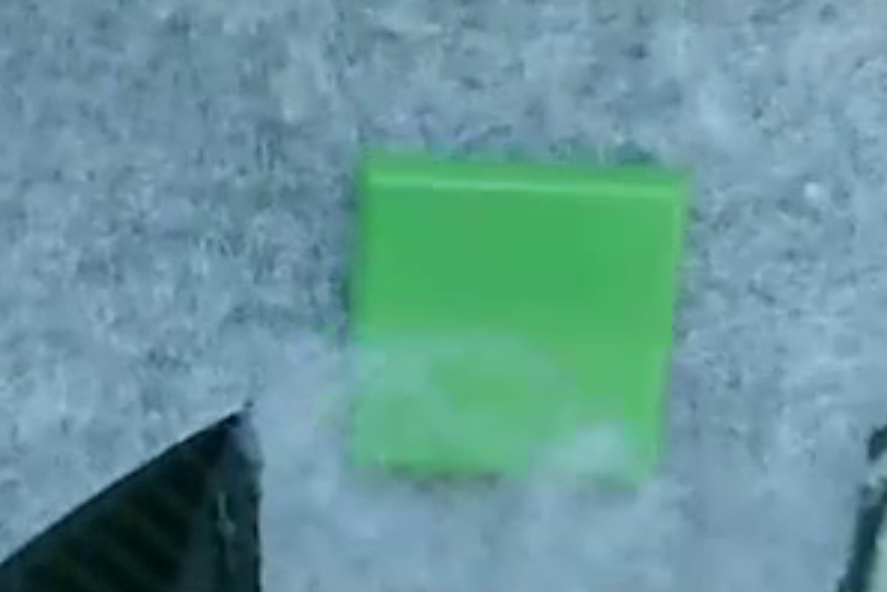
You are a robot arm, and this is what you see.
the green square width (real) = 1.3 inches
the green square z distance from camera = 5.7 inches
